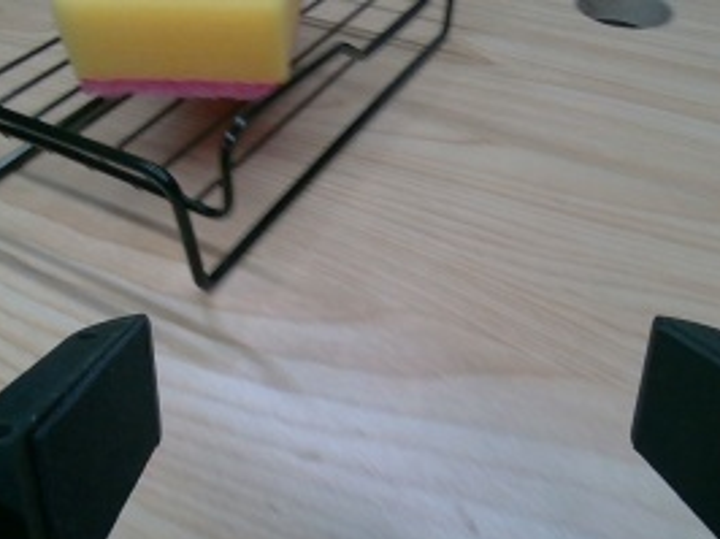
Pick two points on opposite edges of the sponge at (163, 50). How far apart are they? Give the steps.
Actual size ~ 7.0 cm
Opposite edges: (69, 50), (290, 50)
Size in the image = 290 - 69 = 221 px
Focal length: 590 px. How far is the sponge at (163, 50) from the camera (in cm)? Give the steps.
Distance = focal length * actual size / size in the image = 590 * 7.0 / 221 = 18.7 cm
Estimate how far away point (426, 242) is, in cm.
19.9
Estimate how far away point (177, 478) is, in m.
0.147
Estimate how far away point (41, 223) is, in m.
0.207
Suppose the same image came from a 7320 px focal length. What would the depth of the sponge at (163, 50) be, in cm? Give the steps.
Distance = focal length * actual size / size in the image = 7320 * 7.0 / 221 = 231.9 cm
